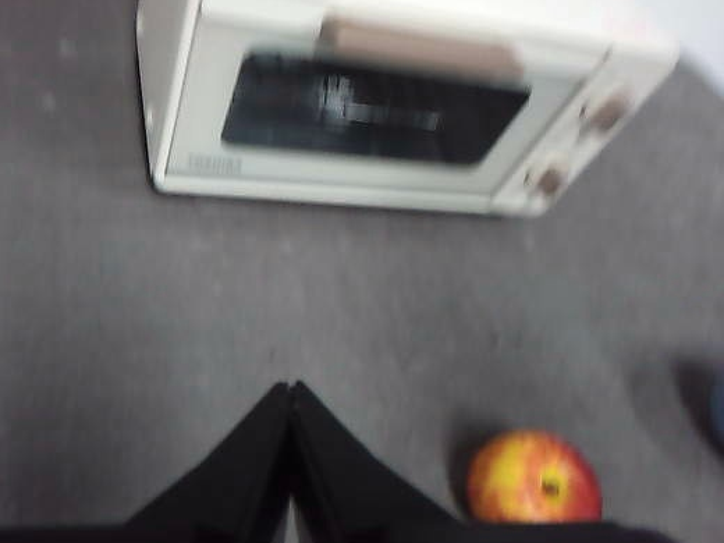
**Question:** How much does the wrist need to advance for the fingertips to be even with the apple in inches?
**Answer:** 8.0 inches

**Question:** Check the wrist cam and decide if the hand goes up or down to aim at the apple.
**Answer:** Down

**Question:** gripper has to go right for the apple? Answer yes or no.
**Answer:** Yes

